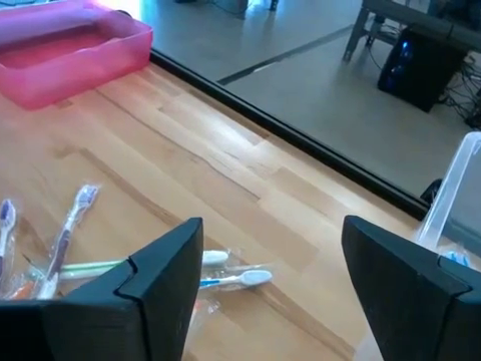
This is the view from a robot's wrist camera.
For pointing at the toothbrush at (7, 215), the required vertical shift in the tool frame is down.
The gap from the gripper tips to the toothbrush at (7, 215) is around 340 mm.
